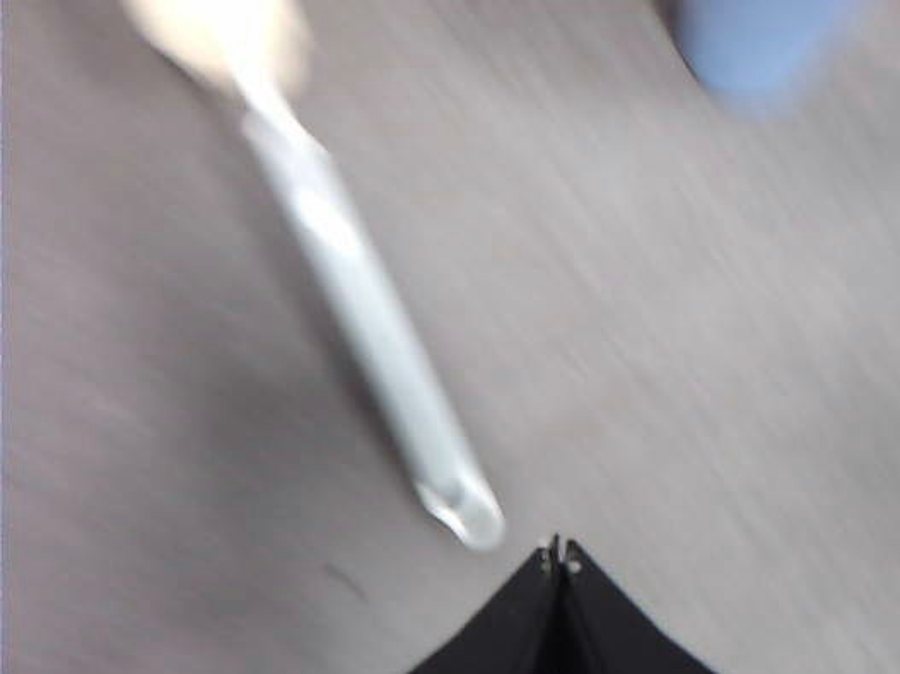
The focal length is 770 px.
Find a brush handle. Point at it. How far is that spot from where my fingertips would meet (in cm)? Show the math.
Where the fingertips would meet: at (558, 567), depth ~ 13.3 cm
Brush handle: at (369, 314), depth ~ 28.5 cm
Ahead = object depth - fingertip depth = 28.5 - 13.3 = 15.2 cm
Right of the fingertips ~ -7.0 cm
Down from the fingertips ~ -6.2 cm
Straight-line distance = sqrt(ahead**2 + right**2 + down**2) = sqrt(15.2**2 + (-7.0)**2 + (-6.2)**2) = 17.8 cm
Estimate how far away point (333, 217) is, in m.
0.29
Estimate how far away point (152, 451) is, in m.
0.27
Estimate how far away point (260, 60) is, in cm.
31.1
